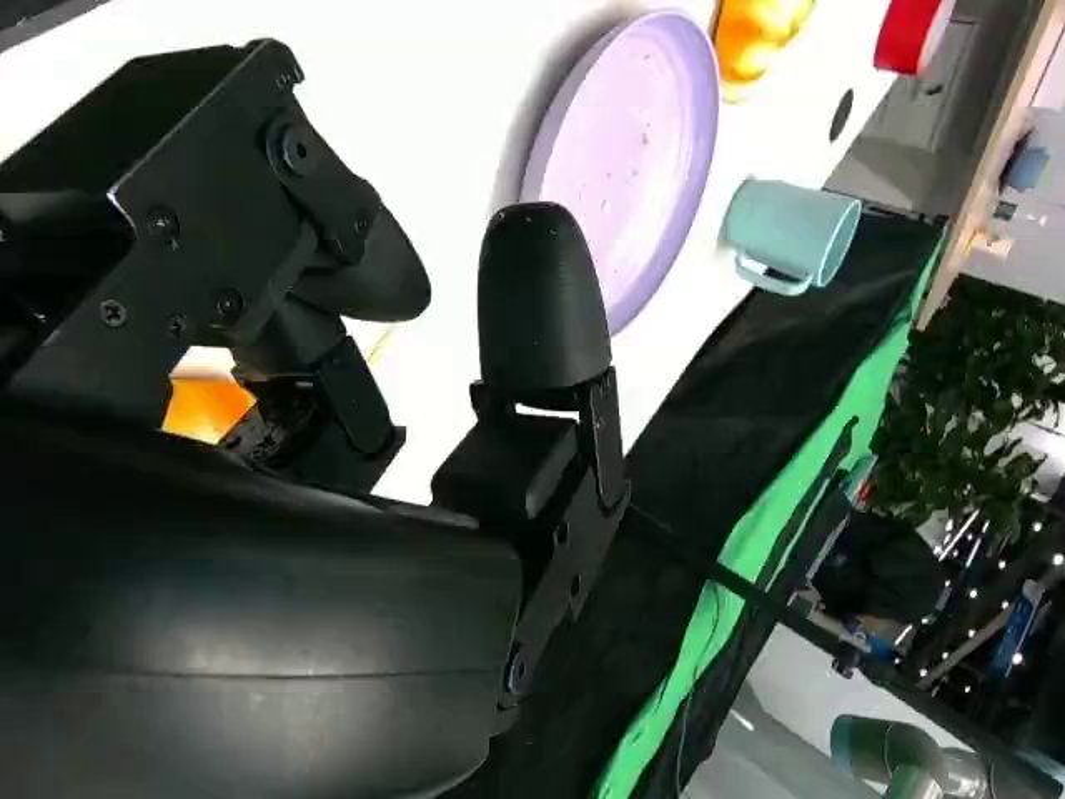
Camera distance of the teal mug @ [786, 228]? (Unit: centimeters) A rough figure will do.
54 cm.
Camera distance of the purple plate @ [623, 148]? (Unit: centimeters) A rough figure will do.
39 cm.
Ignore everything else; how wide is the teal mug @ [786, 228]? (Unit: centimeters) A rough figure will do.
12 cm.
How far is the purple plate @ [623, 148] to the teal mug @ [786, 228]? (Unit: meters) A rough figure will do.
0.22 m.
